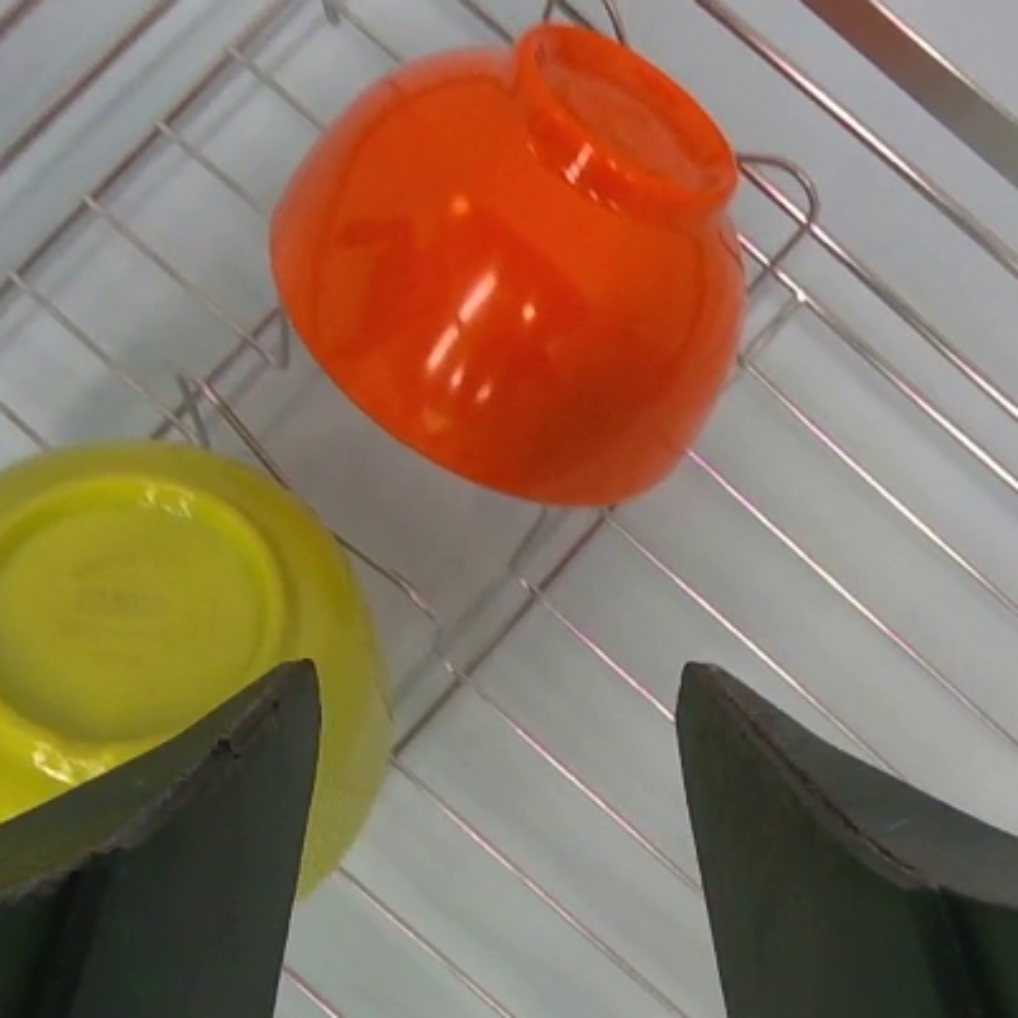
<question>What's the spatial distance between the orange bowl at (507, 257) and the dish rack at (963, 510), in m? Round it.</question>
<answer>0.19</answer>
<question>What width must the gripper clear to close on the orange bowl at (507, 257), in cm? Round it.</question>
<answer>10</answer>
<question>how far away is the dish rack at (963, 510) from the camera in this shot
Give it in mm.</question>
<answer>308</answer>
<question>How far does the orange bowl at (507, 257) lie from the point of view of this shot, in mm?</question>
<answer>186</answer>
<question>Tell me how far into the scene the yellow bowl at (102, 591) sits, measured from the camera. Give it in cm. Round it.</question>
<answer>19</answer>
